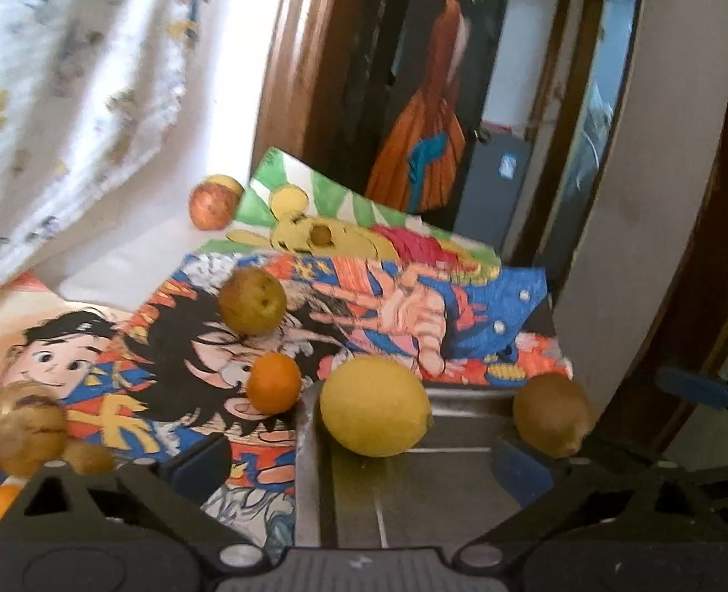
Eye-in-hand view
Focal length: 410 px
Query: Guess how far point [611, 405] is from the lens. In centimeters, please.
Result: 93.9
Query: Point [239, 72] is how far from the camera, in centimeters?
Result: 51.6
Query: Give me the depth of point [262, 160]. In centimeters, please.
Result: 56.8
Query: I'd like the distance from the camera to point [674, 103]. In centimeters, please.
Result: 90.2
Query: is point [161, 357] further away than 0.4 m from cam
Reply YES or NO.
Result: NO
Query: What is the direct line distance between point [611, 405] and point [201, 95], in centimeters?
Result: 115.1
